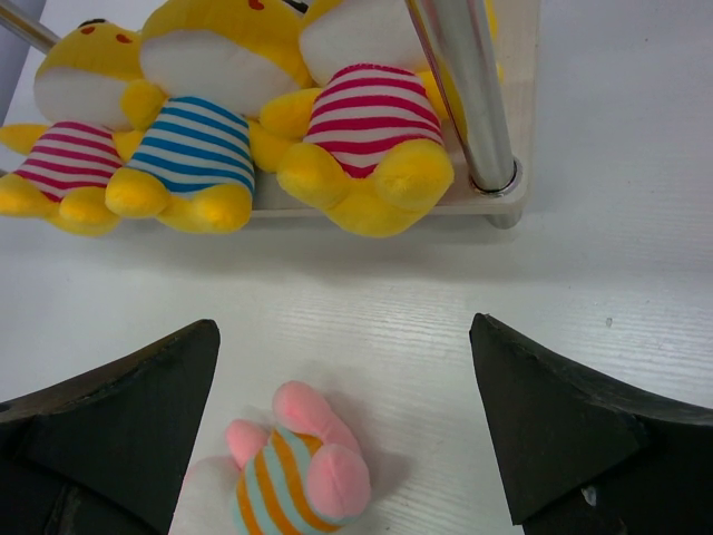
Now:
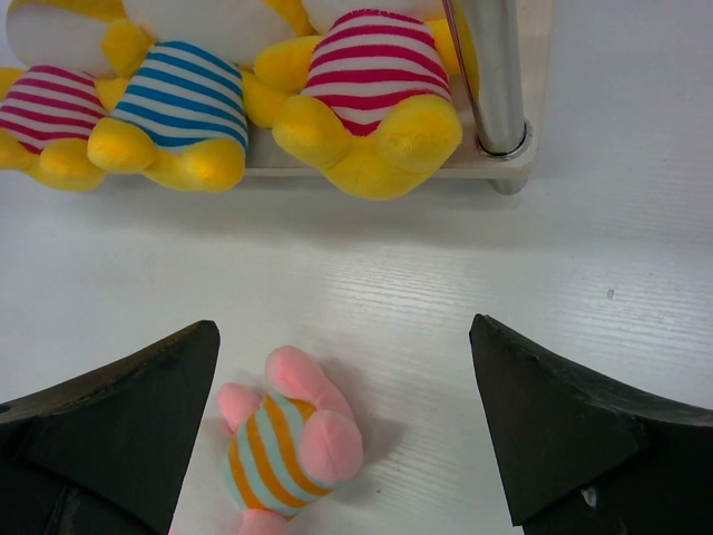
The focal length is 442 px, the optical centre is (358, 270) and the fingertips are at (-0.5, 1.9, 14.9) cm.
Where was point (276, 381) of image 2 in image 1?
[284, 416]
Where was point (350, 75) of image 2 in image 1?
[348, 123]
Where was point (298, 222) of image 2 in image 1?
[303, 260]
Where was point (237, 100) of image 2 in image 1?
[245, 148]
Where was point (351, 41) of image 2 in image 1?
[348, 93]
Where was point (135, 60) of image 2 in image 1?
[150, 115]
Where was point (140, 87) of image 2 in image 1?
[155, 139]
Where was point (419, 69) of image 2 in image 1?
[412, 116]
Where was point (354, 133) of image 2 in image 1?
[353, 175]
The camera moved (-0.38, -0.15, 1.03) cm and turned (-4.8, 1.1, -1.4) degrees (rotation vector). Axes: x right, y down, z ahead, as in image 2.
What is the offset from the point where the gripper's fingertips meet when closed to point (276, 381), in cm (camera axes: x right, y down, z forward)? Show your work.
Same point in image 1: (284, 416)
Lens distortion: small
Corrected for the turn = (284, 416) rotated by (4.8, -1.1, 1.4) degrees = (274, 374)
Shift in y = 374 - 381 = -7 px, too small to triangulate
Estimated depth ≈ 28.4 cm
Right of the camera = (x - centre x) × depth / focal length = (276 - 358) × 28.4 / 442 = -5.3 cm
Down from the camera = (y - centre y) × depth / focal length = (381 - 270) × 28.4 / 442 = 7.1 cm
From the fingertips = (right, down, depth) - fingertips = (-5.3, 7.1, 28.4) - (-0.5, 1.9, 14.9) = (-4.8, 5.2, 13.5) cm
Between the fingers? no
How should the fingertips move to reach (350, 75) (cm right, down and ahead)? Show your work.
Same point in image 1: (348, 123)
Lens distortion: small
Corrected for the turn = (348, 123) rotated by (4.8, -1.1, 1.4) degrees = (343, 80)
Shift in x = 343 - 350 = -7 px, too small to triangulate
Estimated depth ≈ 21.8 cm
Right of the camera = (x - centre x) × depth / focal length = (350 - 358) × 21.8 / 442 = -0.4 cm
Down from the camera = (y - centre y) × depth / focal length = (75 - 270) × 21.8 / 442 = -9.6 cm
From the fingertips = (right, down, depth) - fingertips = (-0.4, -9.6, 21.8) - (-0.5, 1.9, 14.9) = (0.1, -11.5, 6.9) cm
Between the fingers? no
